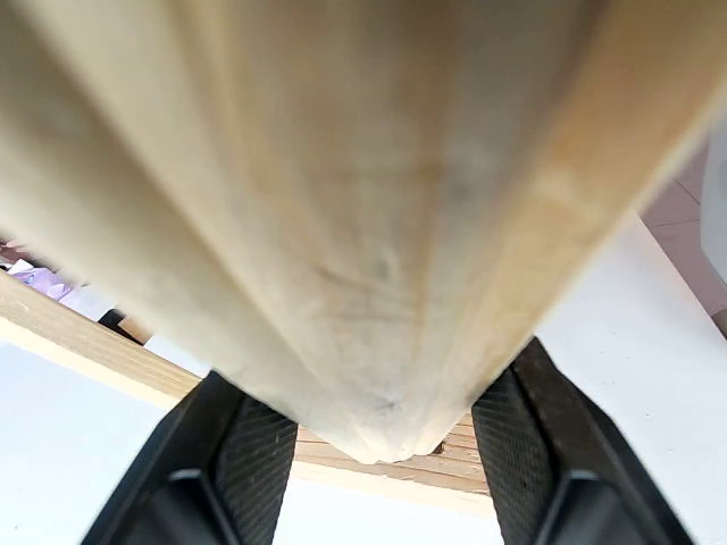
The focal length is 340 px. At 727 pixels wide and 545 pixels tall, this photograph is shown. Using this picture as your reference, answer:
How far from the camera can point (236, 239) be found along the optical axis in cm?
4.8

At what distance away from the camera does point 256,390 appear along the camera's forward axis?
0.219ft

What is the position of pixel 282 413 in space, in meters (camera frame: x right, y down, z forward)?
(-0.020, 0.026, 0.074)

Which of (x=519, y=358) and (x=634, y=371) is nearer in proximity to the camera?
(x=519, y=358)

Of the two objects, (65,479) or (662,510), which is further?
(65,479)

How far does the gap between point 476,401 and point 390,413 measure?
0.070 ft

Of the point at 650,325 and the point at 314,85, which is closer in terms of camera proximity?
the point at 314,85

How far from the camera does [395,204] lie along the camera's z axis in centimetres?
4.5

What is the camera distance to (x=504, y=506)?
0.070m

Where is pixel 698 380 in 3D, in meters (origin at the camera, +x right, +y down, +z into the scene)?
(0.192, 0.051, 0.203)

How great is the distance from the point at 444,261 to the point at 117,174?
4.4 cm

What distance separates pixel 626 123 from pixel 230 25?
47 millimetres

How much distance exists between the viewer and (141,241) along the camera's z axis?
0.157ft

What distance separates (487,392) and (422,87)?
0.194 feet

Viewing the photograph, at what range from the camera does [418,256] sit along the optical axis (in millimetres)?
49

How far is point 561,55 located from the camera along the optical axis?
0.037 metres

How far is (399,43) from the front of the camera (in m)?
0.036

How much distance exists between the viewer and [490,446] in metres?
0.075

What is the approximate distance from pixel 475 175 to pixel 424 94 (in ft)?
0.037

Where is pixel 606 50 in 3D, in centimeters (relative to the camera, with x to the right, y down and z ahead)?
(2.5, -2.7, 3.7)

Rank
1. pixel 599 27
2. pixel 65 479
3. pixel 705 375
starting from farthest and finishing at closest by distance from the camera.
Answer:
1. pixel 65 479
2. pixel 705 375
3. pixel 599 27

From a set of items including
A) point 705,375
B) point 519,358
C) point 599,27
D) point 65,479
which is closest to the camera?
point 599,27
